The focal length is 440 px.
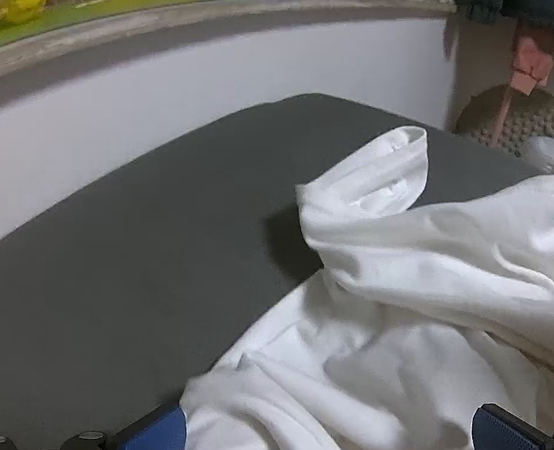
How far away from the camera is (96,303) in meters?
0.290

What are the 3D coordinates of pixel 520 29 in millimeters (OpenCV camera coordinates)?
(690, -621, 1110)

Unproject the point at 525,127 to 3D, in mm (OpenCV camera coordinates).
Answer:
(881, -392, 1436)

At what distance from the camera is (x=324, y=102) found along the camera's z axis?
0.655 m

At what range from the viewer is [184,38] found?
474mm

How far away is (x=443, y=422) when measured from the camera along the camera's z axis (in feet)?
0.496

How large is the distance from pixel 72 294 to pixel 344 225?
0.643 ft

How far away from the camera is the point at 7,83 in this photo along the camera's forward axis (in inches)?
12.53

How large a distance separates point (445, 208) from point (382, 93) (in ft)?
2.759

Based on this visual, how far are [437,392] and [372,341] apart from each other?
0.182ft

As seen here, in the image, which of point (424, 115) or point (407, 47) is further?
point (424, 115)

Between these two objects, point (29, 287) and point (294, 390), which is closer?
point (294, 390)

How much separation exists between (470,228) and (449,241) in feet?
0.046

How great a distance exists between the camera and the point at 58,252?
1.098 ft

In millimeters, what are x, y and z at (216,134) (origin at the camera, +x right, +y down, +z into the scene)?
(-73, -108, 526)

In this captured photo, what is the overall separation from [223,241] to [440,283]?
186mm

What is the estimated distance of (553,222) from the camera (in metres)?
0.222

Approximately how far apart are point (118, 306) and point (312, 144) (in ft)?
1.014

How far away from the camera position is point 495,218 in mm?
228

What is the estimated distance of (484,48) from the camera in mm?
1389

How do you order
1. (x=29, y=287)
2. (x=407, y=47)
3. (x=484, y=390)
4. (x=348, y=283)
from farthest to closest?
(x=407, y=47)
(x=29, y=287)
(x=348, y=283)
(x=484, y=390)

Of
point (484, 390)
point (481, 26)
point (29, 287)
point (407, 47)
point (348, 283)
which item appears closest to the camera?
point (484, 390)

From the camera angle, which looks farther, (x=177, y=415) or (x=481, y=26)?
(x=481, y=26)
